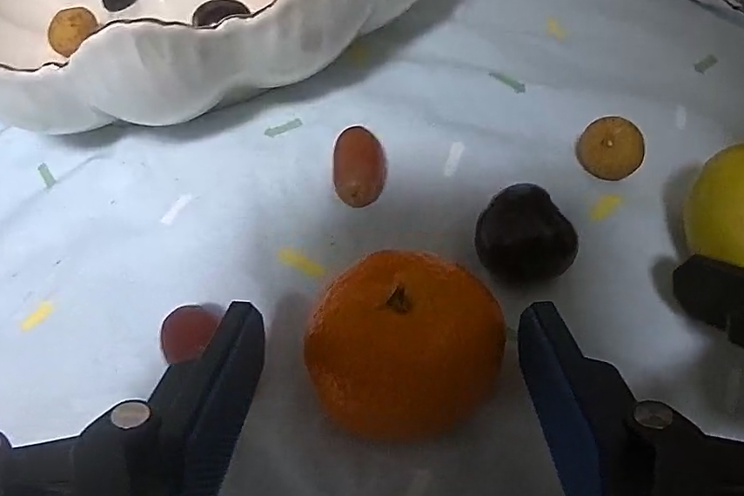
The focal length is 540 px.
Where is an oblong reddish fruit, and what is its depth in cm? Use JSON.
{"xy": [360, 165], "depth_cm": 17.3}
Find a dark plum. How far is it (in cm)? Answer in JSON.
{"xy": [526, 231], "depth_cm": 14.1}
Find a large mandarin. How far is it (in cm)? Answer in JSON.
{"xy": [405, 342], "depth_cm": 10.7}
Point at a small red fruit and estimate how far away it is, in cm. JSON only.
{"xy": [187, 331], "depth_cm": 13.1}
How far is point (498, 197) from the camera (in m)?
0.151
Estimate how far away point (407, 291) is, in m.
0.113
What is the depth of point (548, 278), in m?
0.145
